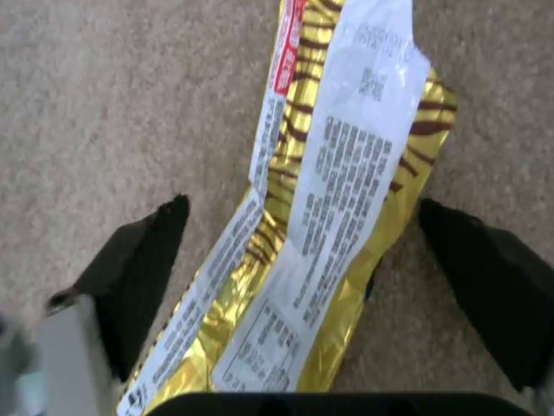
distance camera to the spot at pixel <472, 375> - 0.121 m
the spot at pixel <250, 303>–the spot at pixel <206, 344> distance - 0.025 m
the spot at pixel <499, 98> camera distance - 0.136 m
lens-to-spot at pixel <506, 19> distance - 0.141 m
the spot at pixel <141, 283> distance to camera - 0.085 m
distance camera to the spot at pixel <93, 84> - 0.203 m
